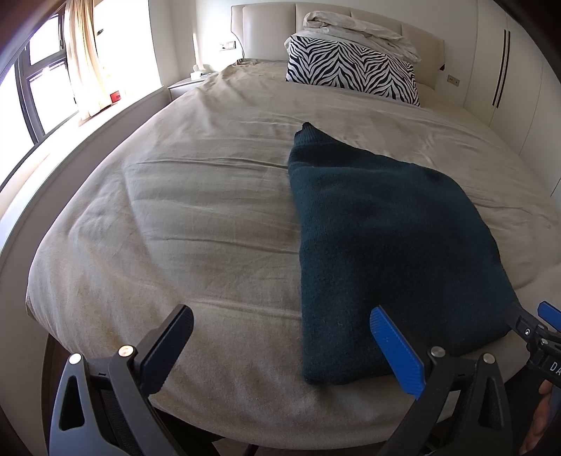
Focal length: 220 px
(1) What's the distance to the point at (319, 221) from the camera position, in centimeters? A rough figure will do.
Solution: Somewhere near 17 centimeters.
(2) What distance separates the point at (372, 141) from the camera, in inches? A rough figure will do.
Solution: About 14 inches.
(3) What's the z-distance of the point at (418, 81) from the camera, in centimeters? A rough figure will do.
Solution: Estimated at 119 centimeters.
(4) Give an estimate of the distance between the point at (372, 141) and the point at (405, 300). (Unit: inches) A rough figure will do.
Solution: Roughly 13 inches.
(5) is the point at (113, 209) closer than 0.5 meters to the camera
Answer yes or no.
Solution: Yes.
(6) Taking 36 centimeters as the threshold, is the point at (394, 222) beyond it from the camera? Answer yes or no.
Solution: No.
